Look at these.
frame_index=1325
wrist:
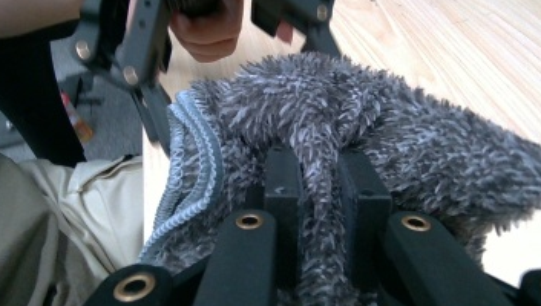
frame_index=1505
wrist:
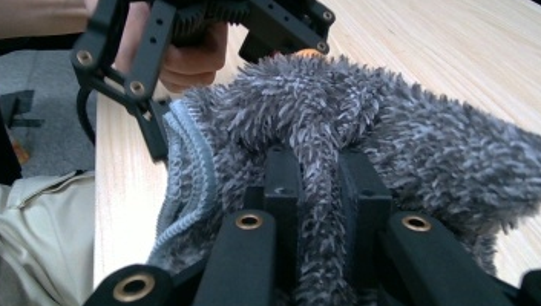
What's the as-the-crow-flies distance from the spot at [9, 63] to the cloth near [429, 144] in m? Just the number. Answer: 1.902
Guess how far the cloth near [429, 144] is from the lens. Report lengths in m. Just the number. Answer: 0.091
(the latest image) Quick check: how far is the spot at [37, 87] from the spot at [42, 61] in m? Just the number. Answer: 0.196
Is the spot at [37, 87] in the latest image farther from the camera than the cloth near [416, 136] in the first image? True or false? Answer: True.
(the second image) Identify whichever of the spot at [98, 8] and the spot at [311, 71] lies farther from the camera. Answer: spot at [98, 8]
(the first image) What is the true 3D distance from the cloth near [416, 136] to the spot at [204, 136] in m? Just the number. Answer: 0.061
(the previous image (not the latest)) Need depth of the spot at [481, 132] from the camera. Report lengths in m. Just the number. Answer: 0.090
